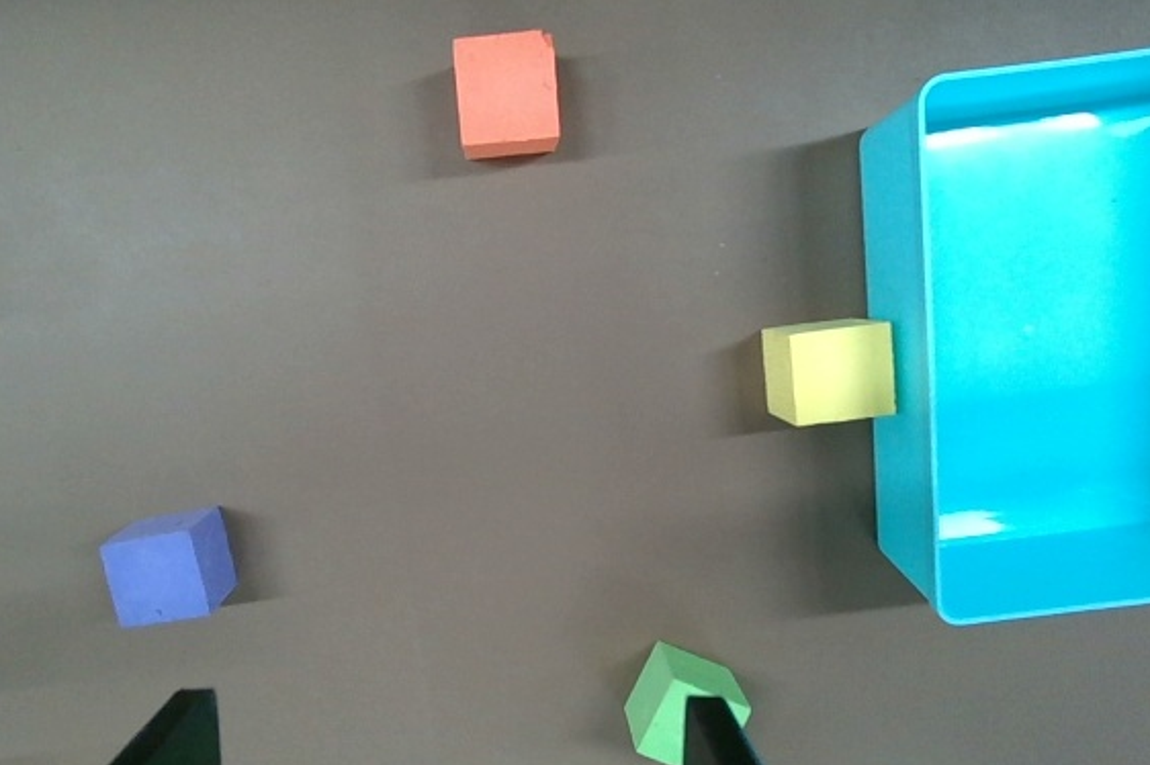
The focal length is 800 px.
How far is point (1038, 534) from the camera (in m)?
0.571
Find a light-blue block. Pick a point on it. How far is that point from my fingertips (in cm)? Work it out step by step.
Where the fingertips would meet: pixel (458, 712), depth ≈ 16.4 cm
Light-blue block: pixel (170, 569), depth ≈ 52.0 cm
Forward = object depth − fingertip depth = 52.0 − 16.4 = 35.6 cm
Right of the fingertips ≈ -21.3 cm
Down from the fingertips ≈ 3.6 cm
Distance = √(forward² + right² + down²) = √(35.6² + (-21.3)² + 3.6²) = 41.6 cm
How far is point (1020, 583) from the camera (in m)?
0.508
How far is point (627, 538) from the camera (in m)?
0.576
